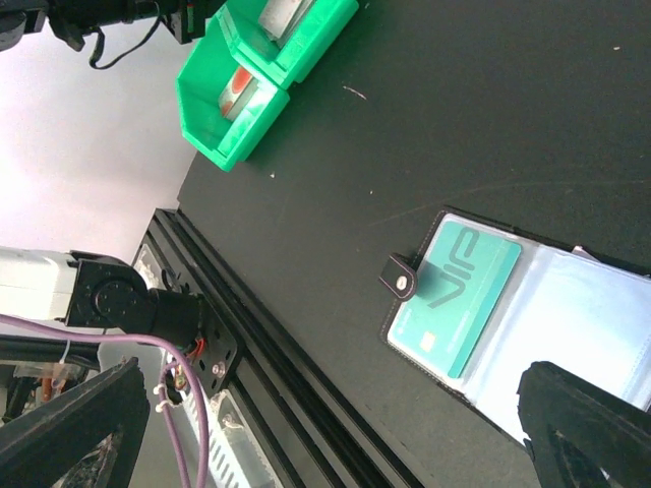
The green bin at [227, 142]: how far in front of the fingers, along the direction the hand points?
0.394 meters
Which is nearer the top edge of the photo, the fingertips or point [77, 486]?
The fingertips
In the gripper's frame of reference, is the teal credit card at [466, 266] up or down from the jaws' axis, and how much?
Down by 0.046 meters
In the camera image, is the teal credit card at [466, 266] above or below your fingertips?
Above
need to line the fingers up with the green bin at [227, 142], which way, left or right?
Left
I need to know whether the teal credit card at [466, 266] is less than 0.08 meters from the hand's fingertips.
No
